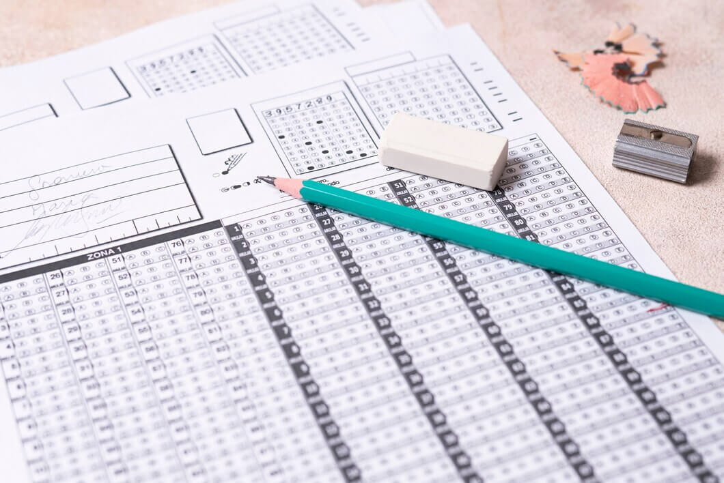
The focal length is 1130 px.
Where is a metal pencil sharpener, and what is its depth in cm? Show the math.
Location: (654, 150)
Endpoints: (616, 142), (692, 158)
Span in the image = sqrt((692 - 616)^2 + (158 - 142)^2) = 78 px
Actual span: about 2.4 cm
Distance from the camera = focal length * actual span / span in the image = 1130 * 2.4 / 78 = 34.8 cm
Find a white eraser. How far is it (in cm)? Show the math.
Location: (444, 150)
Endpoints: (382, 139), (505, 165)
Span in the image = sqrt((505 - 382)^2 + (165 - 139)^2) = 126 px
Actual span: about 3.9 cm
Distance from the camera = focal length * actual span / span in the image = 1130 * 3.9 / 126 = 35.0 cm
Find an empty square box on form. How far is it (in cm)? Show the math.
Location: (218, 131)
Endpoints: (189, 128), (248, 132)
Span in the image = sqrt((248 - 189)^2 + (132 - 128)^2) = 59 px
Actual span: about 2.0 cm
Distance from the camera = focal length * actual span / span in the image = 1130 * 2.0 / 59 = 38.3 cm
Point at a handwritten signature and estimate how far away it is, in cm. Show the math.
Location: (68, 218)
Endpoints: (6, 252), (121, 201)
Span in the image = sqrt((121 - 6)^2 + (252 - 201)^2) = 126 px
Actual span: about 3.9 cm
Distance from the camera = focal length * actual span / span in the image = 1130 * 3.9 / 126 = 35.0 cm
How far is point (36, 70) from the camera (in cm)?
40.1
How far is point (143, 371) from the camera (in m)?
0.313
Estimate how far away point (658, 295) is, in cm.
32.0
